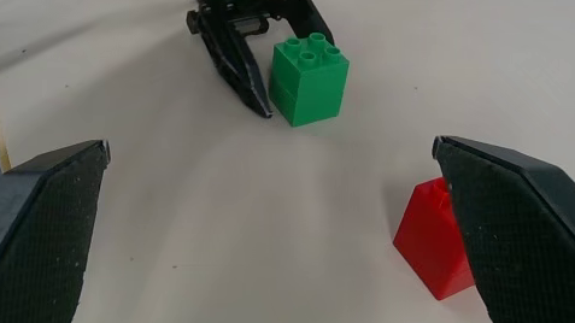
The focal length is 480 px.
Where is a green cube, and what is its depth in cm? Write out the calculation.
Pixel: (309, 77)
Edges: (303, 124), (315, 32)
Span in pixels = sqrt((315 - 303)^2 + (124 - 32)^2) = 93 px
True span ≈ 5.4 cm
Depth = focal length * true span / span in pixels = 480 * 5.4 / 93 = 27.9 cm
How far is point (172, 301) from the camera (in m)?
0.20
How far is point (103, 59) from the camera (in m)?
0.34
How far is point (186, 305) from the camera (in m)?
0.20
